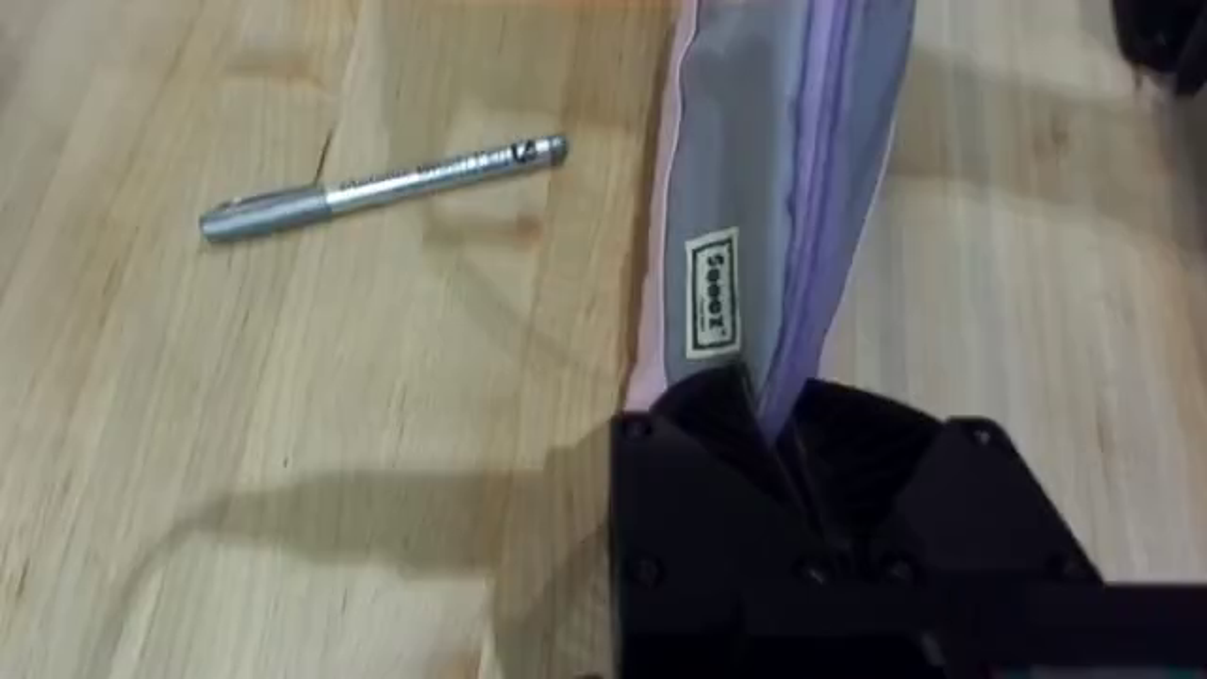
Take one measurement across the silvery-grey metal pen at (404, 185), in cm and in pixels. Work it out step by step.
Physical size ≈ 14.2 cm
Edges: (200, 227), (566, 152)
Size in the image = sqrt((566 - 200)^2 + (227 - 152)^2) = 374 px
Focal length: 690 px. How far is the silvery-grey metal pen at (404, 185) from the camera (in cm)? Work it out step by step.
Depth = focal length * physical size / size in the image = 690 * 14.2 / 374 = 26.2 cm
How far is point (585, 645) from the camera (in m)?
0.238
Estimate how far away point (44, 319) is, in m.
0.241
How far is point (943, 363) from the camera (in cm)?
29.5
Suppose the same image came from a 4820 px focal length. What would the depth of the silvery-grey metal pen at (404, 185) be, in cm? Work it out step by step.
Depth = focal length * physical size / size in the image = 4820 * 14.2 / 374 = 183.0 cm
